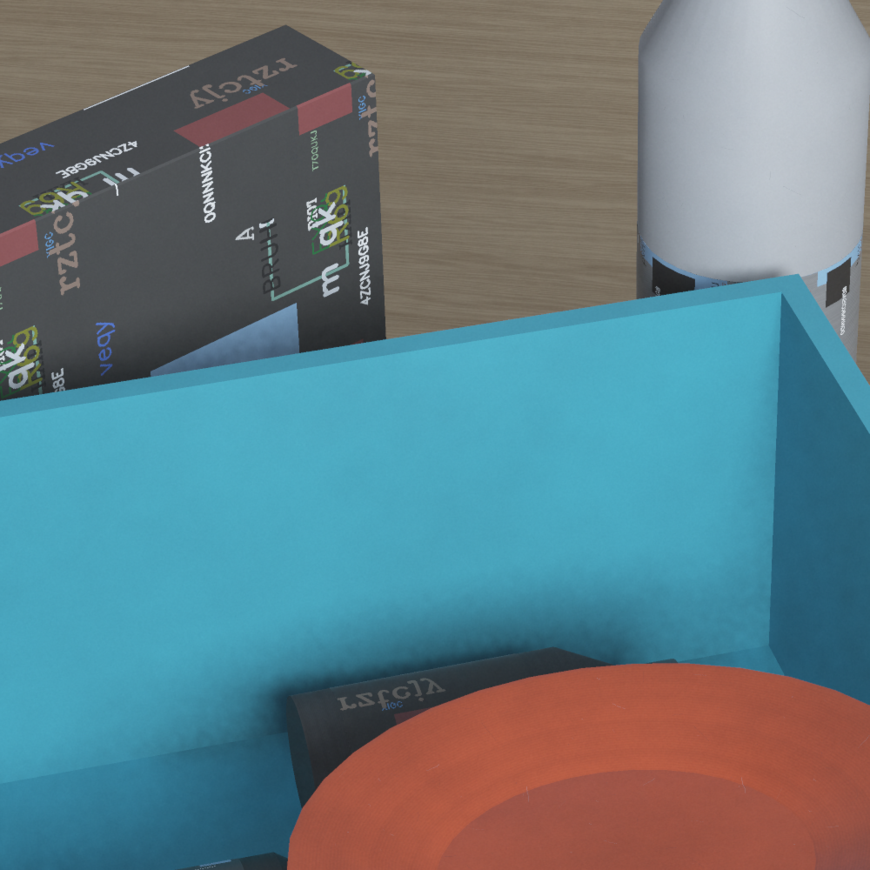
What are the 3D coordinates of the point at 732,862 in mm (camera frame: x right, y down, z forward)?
(95, 136, 1097)

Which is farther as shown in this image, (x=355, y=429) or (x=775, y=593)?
(x=775, y=593)

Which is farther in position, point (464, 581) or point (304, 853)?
point (464, 581)

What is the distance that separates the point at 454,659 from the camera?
52.75 inches

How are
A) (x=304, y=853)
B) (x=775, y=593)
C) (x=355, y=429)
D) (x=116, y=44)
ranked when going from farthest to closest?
(x=116, y=44), (x=775, y=593), (x=355, y=429), (x=304, y=853)

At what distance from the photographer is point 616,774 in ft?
3.788

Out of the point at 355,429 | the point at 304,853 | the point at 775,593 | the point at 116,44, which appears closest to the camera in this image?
the point at 304,853

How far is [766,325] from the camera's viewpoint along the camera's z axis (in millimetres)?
1287

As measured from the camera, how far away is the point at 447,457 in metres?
1.284

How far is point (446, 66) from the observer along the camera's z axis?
316.0 cm

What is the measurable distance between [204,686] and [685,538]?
0.635ft

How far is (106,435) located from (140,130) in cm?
14.3

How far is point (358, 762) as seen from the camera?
1150 millimetres

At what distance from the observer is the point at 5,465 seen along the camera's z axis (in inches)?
48.76

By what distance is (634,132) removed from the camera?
10.014ft

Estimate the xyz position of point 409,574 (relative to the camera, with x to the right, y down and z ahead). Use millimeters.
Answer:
(-10, 53, 1311)

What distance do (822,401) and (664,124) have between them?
0.410 feet

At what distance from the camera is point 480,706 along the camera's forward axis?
117.9 centimetres

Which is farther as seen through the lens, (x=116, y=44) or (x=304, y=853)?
(x=116, y=44)

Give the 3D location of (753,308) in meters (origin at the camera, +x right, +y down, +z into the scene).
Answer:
(0.118, -0.047, 1.281)

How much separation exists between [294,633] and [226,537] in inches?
2.19

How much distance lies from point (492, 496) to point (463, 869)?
0.731ft

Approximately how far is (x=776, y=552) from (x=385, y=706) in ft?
0.596
